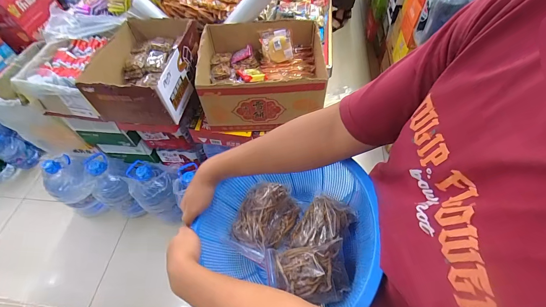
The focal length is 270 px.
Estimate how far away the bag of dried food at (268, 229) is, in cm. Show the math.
Opposite edges: (287, 187), (239, 252)
Actual span ~ 16.2 cm
Span in pixels = sqrt((287 - 239)**2 + (252 - 187)**2) = 81 px
Depth = focal length * actual span / span in pixels = 270 * 16.2 / 81 = 54.0 cm
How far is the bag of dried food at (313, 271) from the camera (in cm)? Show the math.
Opposite edges: (267, 273), (347, 273)
Actual span ~ 14.0 cm
Span in pixels = 347 - 267 = 80 px
Depth = focal length * actual span / span in pixels = 270 * 14.0 / 80 = 47.2 cm
